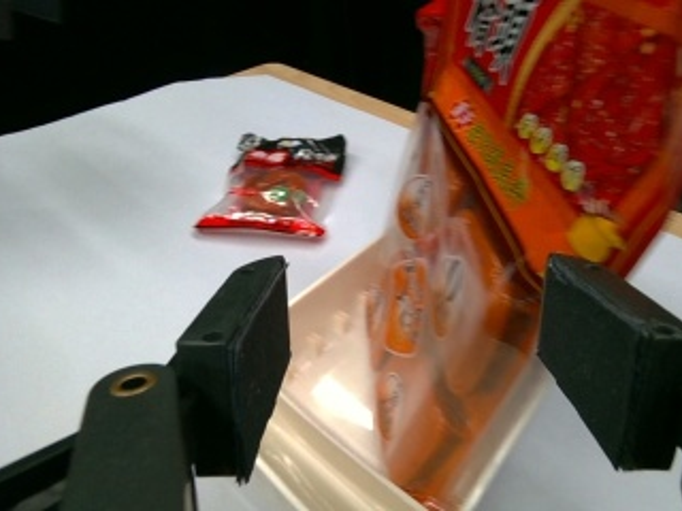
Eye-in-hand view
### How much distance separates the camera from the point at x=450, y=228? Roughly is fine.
Around 20 cm.

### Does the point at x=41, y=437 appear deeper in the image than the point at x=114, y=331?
No.

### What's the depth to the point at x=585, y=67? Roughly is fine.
13 cm, roughly.

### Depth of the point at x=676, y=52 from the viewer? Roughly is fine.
Close to 10 cm.

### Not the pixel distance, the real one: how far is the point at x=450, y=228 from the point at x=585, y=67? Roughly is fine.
Estimated: 8 cm.

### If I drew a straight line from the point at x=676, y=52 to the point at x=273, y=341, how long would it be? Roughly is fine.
Estimated: 11 cm.

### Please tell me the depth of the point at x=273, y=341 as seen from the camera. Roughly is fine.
Roughly 9 cm from the viewpoint.

